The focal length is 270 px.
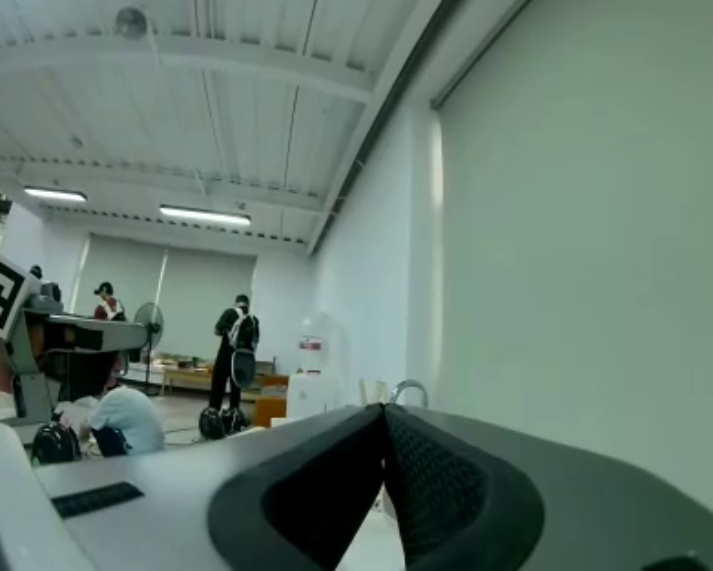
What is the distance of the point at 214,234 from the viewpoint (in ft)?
13.171

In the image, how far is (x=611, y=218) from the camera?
48.8 cm

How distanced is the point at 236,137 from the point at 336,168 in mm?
1003

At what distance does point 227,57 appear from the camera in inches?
51.21

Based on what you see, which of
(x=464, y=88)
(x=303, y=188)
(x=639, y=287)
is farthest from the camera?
(x=303, y=188)

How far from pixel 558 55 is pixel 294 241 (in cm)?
393.4

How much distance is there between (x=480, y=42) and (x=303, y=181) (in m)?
2.269

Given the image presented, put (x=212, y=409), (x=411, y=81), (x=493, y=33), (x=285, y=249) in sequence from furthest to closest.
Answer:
(x=285, y=249) > (x=212, y=409) > (x=411, y=81) > (x=493, y=33)

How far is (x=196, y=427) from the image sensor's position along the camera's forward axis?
98.50 inches

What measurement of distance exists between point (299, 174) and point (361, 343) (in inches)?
78.46

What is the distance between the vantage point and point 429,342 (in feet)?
3.757

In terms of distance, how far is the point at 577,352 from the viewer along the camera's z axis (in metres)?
0.554

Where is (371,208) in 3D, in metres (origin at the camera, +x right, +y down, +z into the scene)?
(0.097, -0.538, 1.889)

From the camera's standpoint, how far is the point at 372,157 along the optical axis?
6.713 feet

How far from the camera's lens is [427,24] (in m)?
1.091

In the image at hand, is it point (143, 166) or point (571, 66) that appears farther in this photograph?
point (143, 166)

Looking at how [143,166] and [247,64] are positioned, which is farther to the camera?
[143,166]

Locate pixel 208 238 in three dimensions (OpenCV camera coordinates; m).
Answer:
(-2.270, -0.705, 3.991)

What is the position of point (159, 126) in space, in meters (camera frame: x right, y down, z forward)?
(-1.864, -1.435, 2.084)

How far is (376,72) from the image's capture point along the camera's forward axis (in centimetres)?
155.3

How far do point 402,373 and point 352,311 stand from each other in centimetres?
91.8

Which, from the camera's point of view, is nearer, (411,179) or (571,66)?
(571,66)

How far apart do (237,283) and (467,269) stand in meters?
3.814
